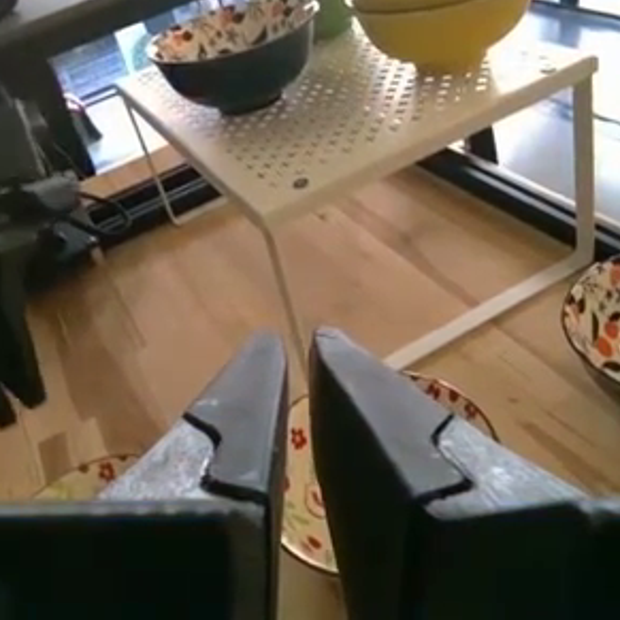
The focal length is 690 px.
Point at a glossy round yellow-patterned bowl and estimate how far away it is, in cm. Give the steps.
Pixel: (439, 37)
Edges: (380, 49), (526, 9)
Span in the image = √((526 - 380)² + (49 - 9)²) = 151 px
True span ≈ 8.8 cm
Depth = focal length × true span / span in the image = 690 × 8.8 / 151 = 40.2 cm
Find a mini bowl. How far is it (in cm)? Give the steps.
Pixel: (231, 56)
Edges: (167, 79), (311, 38)
Span in the image = √((311 - 167)² + (79 - 38)²) = 150 px
True span ≈ 9.8 cm
Depth = focal length × true span / span in the image = 690 × 9.8 / 150 = 45.1 cm
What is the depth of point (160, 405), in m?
0.492
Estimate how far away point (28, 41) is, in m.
1.045
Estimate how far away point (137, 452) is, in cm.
46.1
